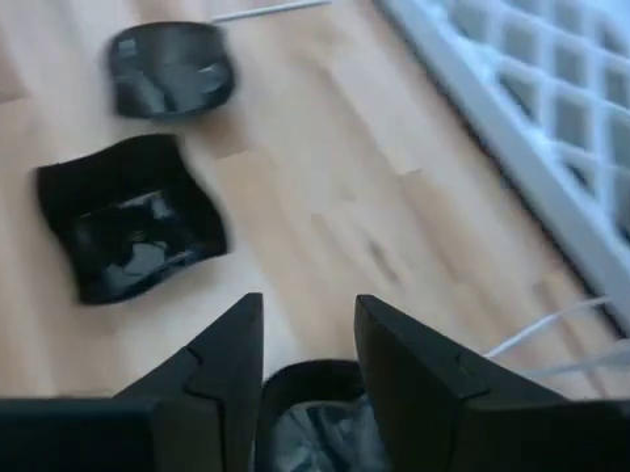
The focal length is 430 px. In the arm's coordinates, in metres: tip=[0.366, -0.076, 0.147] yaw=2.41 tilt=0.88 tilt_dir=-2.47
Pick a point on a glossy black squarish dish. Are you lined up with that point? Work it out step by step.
Glossy black squarish dish: pixel (130, 214)
Spot straight below the gripper: (234, 397)
Error right in the picture ≈ -0.070 m
Error up in the picture ≈ 0.101 m
Picture right, in the arm's axes = (cos(yaw), sin(yaw)) = (cos(2.41), sin(2.41)) = (-0.744, 0.668)
Picture up, in the arm's axes = (-sin(yaw), cos(yaw)) = (-0.668, -0.744)
Move = error right × picture right + error up × picture up = -0.070 × (-0.744, 0.668) + 0.101 × (-0.668, -0.744) = (-0.015, -0.122) m
New position = tip + move = (0.366, -0.076) + (-0.015, -0.122) = (0.351, -0.198) m
Length of the move = √((-0.015)² + (-0.122)²) = 0.123 m
Lined up (within 0.02 m)? 0.123 ≥ 0.02, so no
